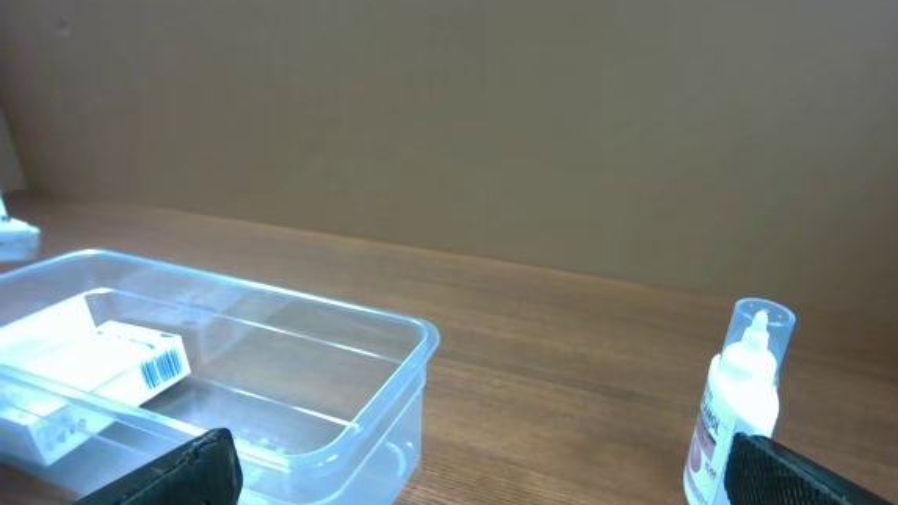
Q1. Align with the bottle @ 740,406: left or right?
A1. right

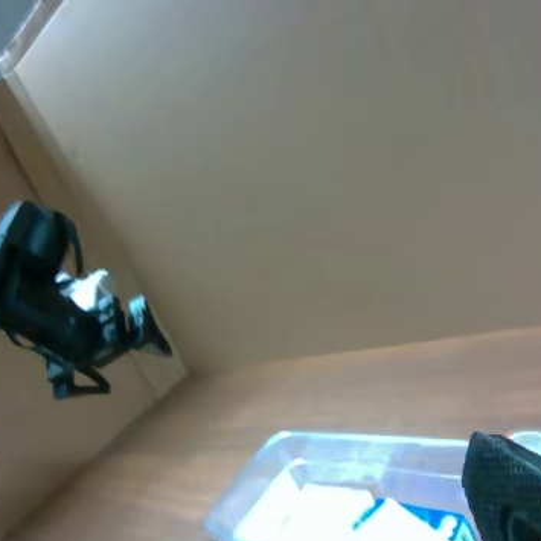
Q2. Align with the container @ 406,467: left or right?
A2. right

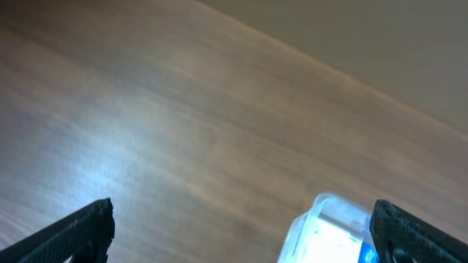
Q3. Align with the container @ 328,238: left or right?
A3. right

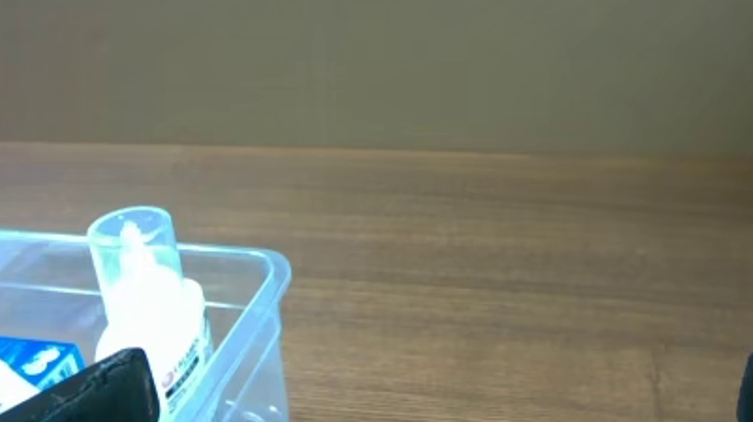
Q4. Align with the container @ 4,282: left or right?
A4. left

